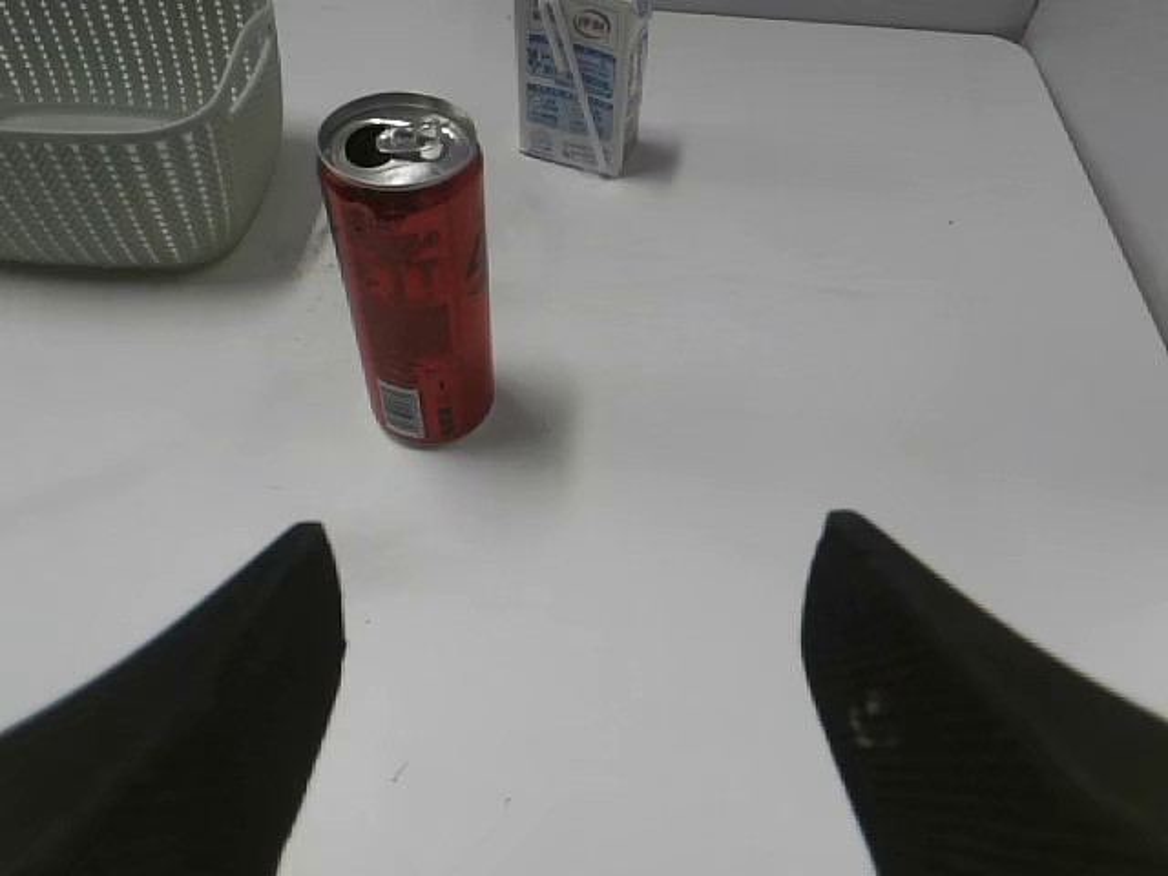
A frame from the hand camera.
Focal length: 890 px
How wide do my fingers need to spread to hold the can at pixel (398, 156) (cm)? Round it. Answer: My estimate is 5 centimeters.
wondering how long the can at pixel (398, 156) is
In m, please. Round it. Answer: Roughly 0.14 meters.
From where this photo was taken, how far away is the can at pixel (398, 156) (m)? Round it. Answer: About 0.29 meters from the camera.
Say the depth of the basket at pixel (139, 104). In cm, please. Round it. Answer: Estimated at 52 centimeters.
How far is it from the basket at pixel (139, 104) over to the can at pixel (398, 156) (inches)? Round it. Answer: The distance is about 13 inches.
